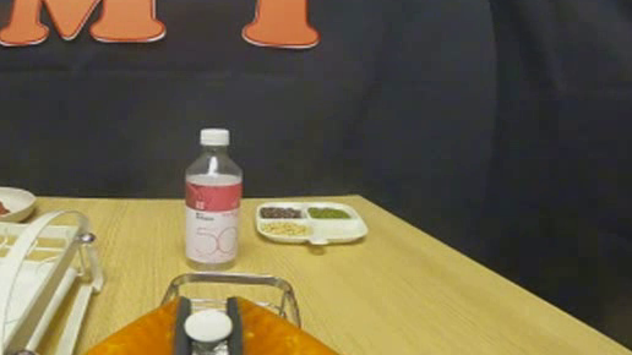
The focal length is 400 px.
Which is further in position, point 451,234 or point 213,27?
point 451,234

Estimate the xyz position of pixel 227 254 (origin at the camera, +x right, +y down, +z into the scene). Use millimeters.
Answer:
(-95, 98, 429)

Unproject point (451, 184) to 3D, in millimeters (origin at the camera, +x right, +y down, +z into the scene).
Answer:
(324, 20, 916)

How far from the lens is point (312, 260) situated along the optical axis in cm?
49.3

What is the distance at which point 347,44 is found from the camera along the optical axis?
30.44 inches

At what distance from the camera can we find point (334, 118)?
0.793 meters

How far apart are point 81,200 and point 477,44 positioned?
37.73 inches

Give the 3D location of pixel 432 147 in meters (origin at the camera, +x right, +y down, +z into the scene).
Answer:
(0.268, -0.073, 0.882)

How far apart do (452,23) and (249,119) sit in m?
0.557

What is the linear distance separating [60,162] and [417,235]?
2.153 feet

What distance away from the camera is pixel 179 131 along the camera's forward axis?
2.298 ft

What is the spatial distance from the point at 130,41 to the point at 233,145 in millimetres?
299

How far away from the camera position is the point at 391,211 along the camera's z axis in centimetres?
87.9

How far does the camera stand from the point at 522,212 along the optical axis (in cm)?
88.3

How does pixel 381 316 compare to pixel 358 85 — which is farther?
pixel 358 85

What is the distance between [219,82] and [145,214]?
1.025ft

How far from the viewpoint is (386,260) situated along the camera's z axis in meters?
0.527

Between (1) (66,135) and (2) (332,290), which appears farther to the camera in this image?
(1) (66,135)

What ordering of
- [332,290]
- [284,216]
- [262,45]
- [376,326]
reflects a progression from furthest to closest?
[262,45], [284,216], [332,290], [376,326]

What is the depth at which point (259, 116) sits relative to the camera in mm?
743

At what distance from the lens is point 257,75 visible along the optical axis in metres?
0.727

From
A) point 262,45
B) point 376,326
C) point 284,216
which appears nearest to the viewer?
point 376,326

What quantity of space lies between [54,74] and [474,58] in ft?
3.041
